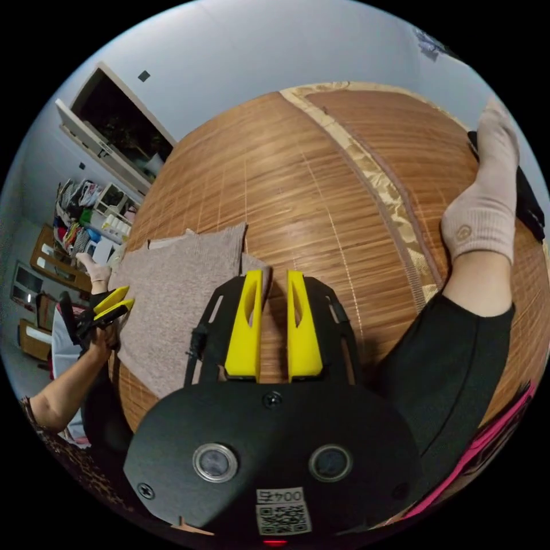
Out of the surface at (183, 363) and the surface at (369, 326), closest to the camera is the surface at (369, 326).
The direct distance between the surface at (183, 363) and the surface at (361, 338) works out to twenty-nine centimetres.
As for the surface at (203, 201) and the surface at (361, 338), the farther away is the surface at (203, 201).
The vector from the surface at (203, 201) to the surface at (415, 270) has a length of forty-nine centimetres.
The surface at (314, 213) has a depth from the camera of twenty-five centimetres.
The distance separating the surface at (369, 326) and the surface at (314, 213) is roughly nineteen centimetres.
